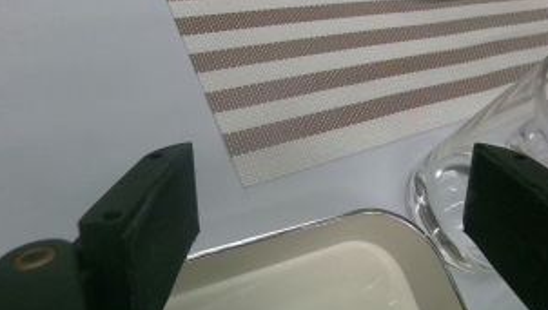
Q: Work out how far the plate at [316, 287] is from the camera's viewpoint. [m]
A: 0.155
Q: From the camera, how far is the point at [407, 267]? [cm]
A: 16.1
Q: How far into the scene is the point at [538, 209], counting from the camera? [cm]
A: 7.4
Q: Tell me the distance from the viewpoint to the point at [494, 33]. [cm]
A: 27.2
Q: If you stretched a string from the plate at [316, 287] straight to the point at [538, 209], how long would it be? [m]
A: 0.097
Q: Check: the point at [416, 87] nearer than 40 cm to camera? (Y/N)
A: Y
